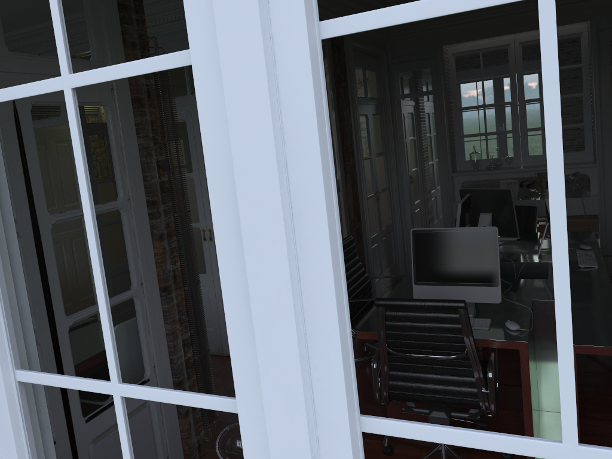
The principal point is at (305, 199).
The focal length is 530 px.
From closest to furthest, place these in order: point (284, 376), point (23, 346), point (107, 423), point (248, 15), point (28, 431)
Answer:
point (248, 15) → point (284, 376) → point (28, 431) → point (23, 346) → point (107, 423)

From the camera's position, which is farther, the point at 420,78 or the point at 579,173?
the point at 420,78

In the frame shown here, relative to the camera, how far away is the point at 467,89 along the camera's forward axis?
6.27 metres

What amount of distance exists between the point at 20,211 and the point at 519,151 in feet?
17.9

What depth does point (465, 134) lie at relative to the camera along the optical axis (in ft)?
20.8

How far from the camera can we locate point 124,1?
2.54 m

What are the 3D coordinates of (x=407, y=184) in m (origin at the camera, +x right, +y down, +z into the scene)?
(1.23, -0.18, 6.37)

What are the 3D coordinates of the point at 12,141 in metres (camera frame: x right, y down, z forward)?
(-1.11, -0.22, 2.01)

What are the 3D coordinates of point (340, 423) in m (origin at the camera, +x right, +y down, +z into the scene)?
(0.05, 0.31, 0.74)

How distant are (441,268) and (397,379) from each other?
2.28 ft

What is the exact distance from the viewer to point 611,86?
17.5 feet

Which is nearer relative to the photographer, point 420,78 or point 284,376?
point 284,376

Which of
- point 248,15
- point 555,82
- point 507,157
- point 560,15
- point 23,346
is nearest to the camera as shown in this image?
point 555,82

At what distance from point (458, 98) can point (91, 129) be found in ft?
16.1

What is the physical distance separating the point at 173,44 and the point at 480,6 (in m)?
4.08

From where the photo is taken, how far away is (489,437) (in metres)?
0.68

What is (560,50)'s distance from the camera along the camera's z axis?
580cm

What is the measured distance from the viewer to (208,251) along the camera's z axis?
4521 millimetres

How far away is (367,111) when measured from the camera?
5.65 meters

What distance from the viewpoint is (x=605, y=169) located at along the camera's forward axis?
5485 mm

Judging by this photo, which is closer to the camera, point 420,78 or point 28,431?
point 28,431

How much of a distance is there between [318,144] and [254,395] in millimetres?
392

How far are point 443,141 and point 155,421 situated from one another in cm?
454
